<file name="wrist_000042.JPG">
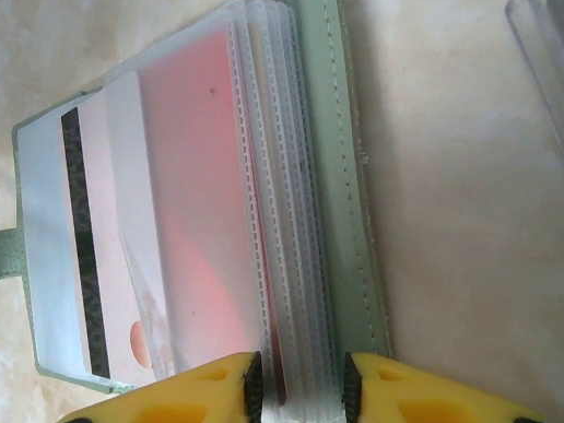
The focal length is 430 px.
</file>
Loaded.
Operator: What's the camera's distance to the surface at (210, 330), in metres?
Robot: 0.10
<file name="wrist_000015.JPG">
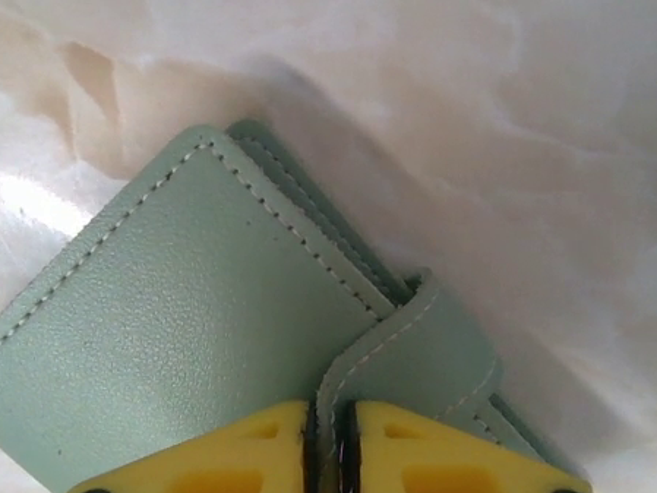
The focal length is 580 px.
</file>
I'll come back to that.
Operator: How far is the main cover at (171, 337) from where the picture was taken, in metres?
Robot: 0.09
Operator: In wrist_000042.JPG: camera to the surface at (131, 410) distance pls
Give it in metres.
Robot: 0.07
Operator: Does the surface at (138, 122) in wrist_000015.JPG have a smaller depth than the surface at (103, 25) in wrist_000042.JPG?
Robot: yes
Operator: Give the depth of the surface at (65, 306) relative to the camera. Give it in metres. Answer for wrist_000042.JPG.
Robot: 0.15
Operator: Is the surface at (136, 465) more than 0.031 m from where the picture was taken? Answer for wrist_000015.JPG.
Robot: yes
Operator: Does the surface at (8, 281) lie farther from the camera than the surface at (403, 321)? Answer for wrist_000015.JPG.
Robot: yes
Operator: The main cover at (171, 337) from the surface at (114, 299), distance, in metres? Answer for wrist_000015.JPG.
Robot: 0.01
